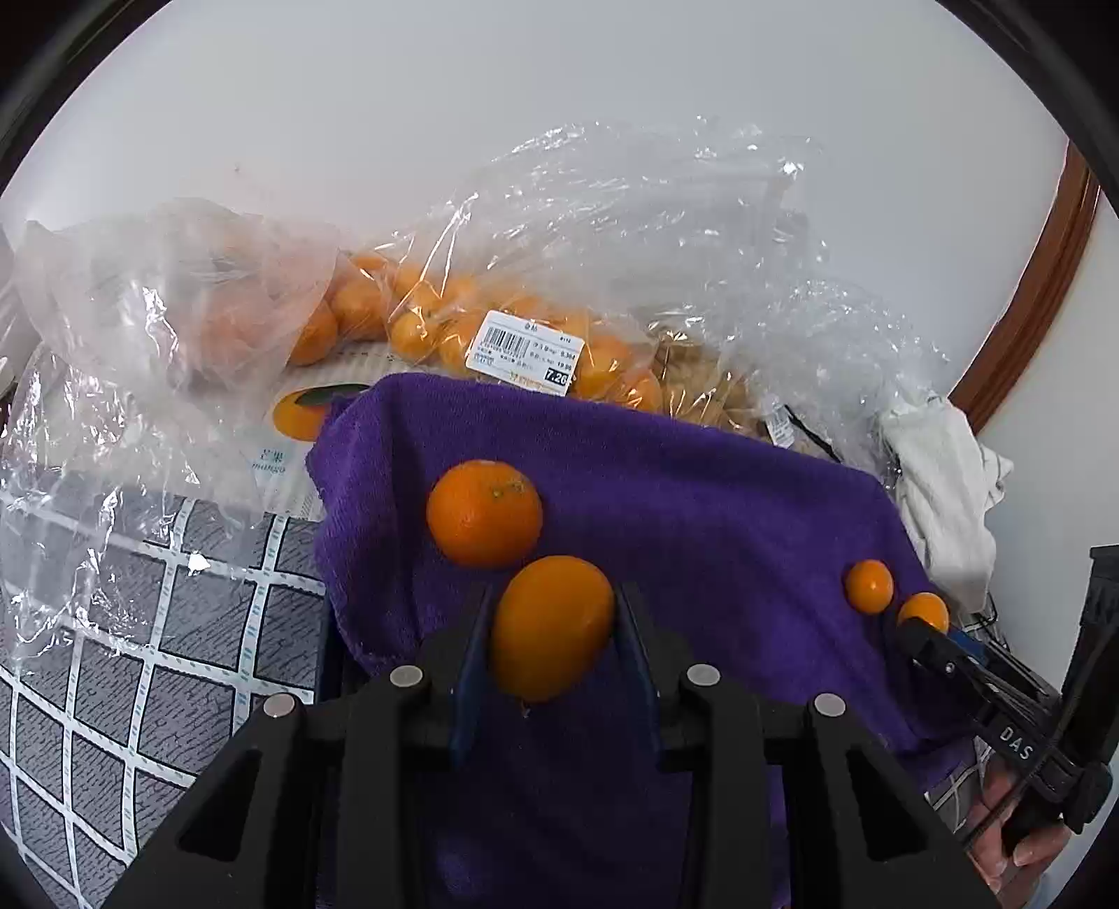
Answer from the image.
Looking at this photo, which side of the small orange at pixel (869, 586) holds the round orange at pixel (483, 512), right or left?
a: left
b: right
a: left
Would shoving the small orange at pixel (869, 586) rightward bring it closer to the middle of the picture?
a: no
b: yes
a: no
